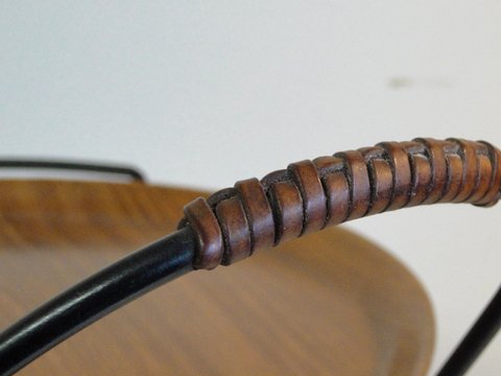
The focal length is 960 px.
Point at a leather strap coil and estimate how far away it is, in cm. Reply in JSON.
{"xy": [340, 194], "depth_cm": 27.9}
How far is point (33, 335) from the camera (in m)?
0.251
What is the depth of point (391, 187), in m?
0.289
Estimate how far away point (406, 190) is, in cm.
29.3
